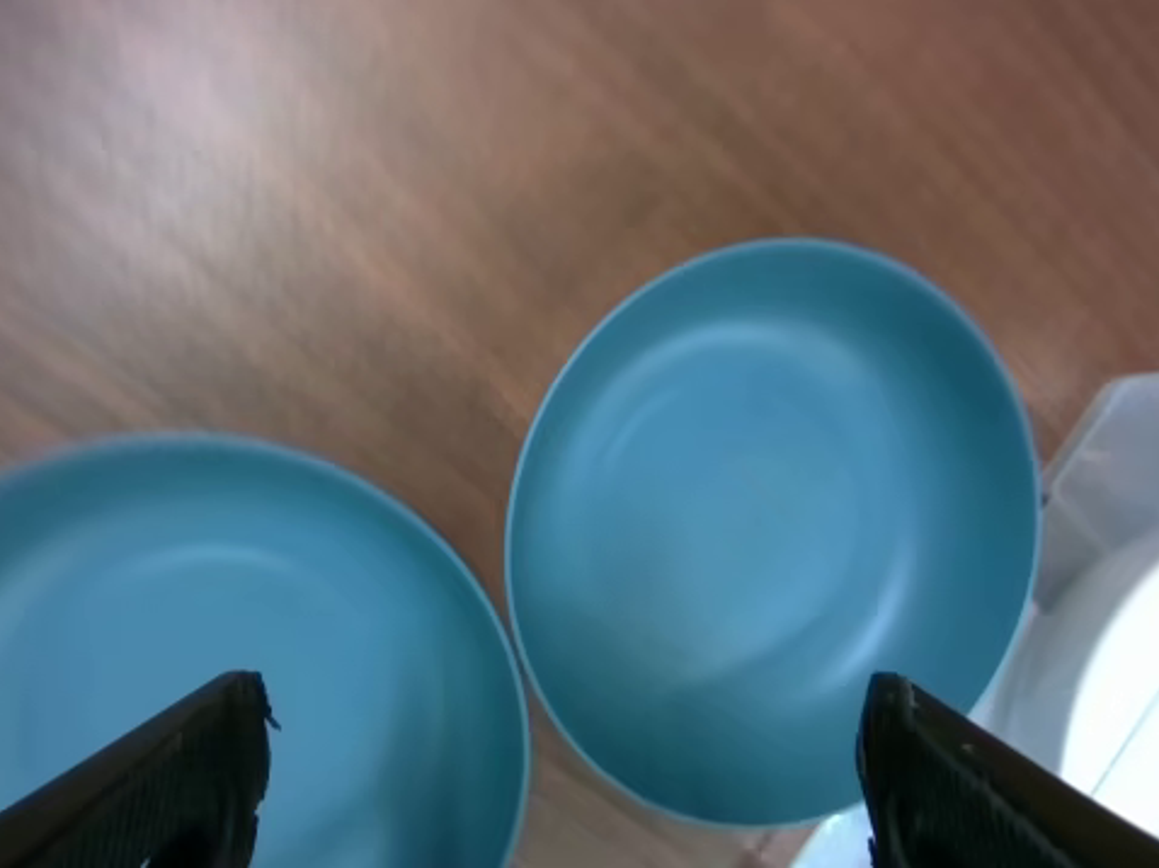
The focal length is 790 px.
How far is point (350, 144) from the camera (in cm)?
26.3
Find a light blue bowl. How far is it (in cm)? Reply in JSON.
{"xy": [774, 515], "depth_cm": 30.8}
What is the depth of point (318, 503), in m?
0.25
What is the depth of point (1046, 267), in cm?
33.8
